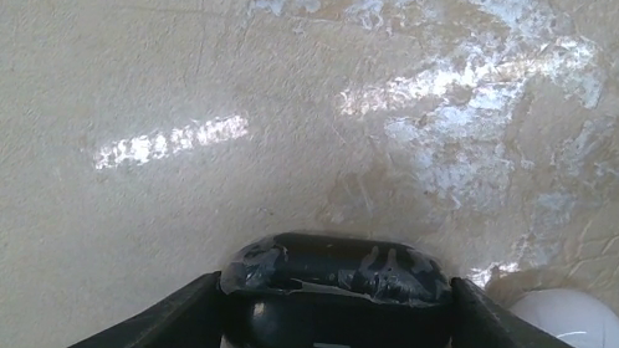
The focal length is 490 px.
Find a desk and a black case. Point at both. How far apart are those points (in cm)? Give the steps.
Desk: pixel (331, 56), depth ~ 14.7 cm
Black case: pixel (331, 317), depth ~ 12.4 cm
Difference across the image ~ 7.4 cm
Depth difference = 14.7 - 12.4 = 2.3 cm
Straight-line distance = sqrt(difference across the image**2 + depth difference**2) = sqrt(7.4**2 + 2.3**2) = 7.7 cm
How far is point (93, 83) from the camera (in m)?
0.148
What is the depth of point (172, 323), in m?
0.101
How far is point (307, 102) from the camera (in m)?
0.148
